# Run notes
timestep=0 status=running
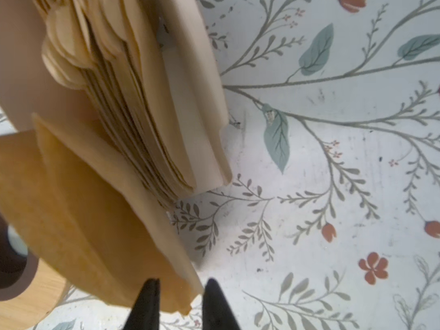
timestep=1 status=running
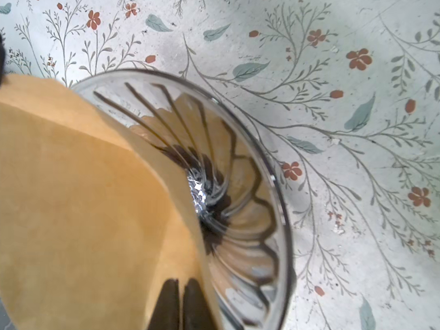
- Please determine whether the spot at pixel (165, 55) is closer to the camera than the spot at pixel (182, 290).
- no
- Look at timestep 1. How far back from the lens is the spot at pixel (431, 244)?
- 22.6cm
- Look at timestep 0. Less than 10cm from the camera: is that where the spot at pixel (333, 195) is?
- no
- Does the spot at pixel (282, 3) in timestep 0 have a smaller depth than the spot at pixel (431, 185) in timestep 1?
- yes
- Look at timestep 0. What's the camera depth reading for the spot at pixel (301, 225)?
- 18.0cm
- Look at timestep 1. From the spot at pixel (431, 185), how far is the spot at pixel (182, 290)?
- 21.2cm
